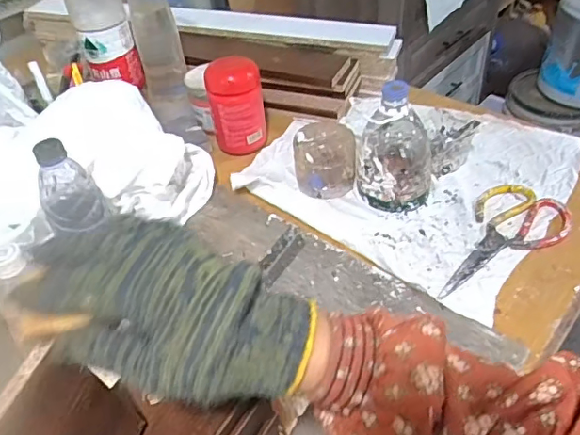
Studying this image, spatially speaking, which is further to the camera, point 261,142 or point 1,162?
point 261,142

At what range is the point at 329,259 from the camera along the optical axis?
70.6cm

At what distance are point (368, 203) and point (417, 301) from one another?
0.658 ft

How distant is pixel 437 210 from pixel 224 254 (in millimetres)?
312

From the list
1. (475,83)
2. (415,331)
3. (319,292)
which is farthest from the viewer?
(475,83)

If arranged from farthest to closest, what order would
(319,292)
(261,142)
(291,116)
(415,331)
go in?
(291,116), (261,142), (319,292), (415,331)

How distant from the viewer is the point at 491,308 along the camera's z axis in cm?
64.3

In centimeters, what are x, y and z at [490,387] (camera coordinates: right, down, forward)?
(11.0, 9.4, 29.9)

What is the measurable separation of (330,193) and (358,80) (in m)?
0.315

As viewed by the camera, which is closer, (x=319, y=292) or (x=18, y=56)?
(x=319, y=292)

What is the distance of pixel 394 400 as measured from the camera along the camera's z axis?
11.06 inches

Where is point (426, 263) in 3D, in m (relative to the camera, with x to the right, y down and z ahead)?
(0.179, 0.060, 0.706)

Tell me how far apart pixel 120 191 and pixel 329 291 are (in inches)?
12.29

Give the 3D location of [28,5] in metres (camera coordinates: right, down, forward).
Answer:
(-0.582, -0.473, 1.206)

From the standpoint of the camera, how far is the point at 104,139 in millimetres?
778

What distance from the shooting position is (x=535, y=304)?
65.6cm

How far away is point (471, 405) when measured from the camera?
0.935ft

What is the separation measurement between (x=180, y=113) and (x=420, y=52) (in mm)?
1108

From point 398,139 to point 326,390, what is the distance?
53.4cm

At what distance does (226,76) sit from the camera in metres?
0.830

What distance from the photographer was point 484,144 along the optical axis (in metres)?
0.923

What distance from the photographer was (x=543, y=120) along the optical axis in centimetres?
233.6

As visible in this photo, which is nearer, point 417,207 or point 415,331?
point 415,331
